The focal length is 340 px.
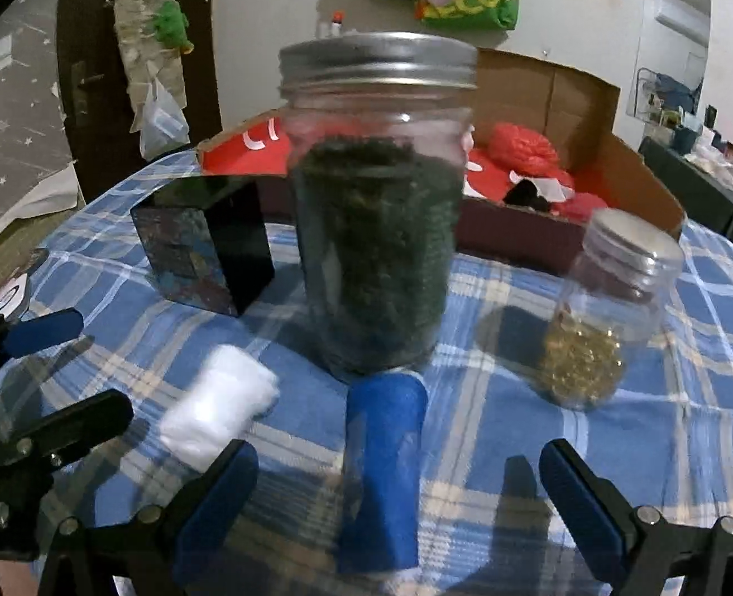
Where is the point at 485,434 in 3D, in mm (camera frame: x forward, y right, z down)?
(119, 46, 53)

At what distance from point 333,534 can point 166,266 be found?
0.163 m

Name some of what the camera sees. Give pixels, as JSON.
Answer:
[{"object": "small green plush toy", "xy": [171, 20]}]

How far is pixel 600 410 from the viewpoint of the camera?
0.393 feet

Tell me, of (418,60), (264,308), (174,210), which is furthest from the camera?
(264,308)

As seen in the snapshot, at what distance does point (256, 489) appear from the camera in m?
0.107

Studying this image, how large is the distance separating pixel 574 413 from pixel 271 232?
0.215 metres

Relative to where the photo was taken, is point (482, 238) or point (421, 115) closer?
point (421, 115)

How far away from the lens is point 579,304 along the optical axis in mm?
109

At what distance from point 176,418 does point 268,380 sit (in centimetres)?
4.1

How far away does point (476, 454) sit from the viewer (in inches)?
4.46

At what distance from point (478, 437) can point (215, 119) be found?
179.7 centimetres

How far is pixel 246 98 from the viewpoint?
134.6 cm

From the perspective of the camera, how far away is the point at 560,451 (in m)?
0.085

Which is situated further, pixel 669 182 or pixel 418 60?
pixel 669 182

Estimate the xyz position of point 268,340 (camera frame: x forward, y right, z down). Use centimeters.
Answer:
(16.3, -4.8, 2.0)

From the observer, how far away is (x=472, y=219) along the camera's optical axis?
0.194m

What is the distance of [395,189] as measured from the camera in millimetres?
86
